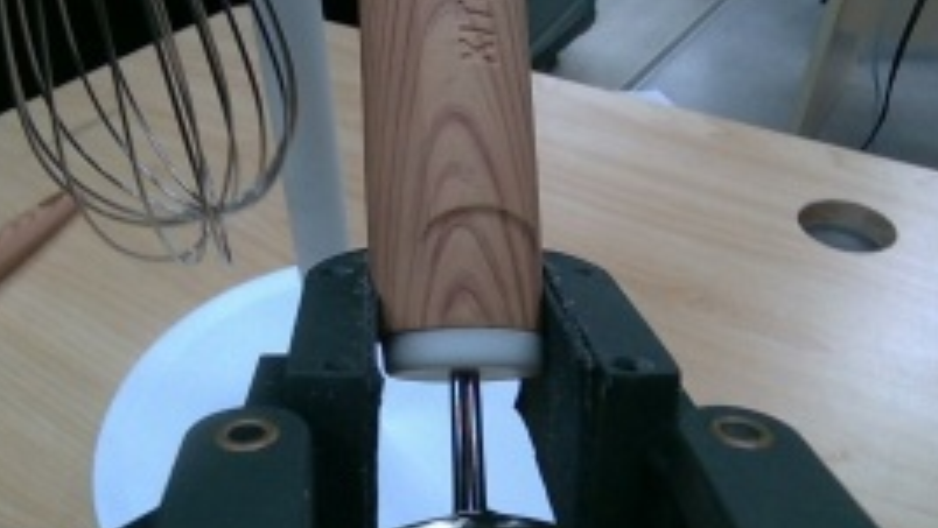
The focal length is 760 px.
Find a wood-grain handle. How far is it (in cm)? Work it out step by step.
Location: (449, 82)
Edges: (365, 106), (530, 99)
Span in the image = √((530 − 365)² + (106 − 99)²) = 165 px
Real span ≈ 2.2 cm
Distance = focal length × real span / span in the image = 760 × 2.2 / 165 = 10.1 cm
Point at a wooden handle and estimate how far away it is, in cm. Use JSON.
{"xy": [8, 246], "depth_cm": 41.5}
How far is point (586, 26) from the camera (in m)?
2.212
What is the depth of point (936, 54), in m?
2.042
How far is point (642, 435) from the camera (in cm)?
7.7
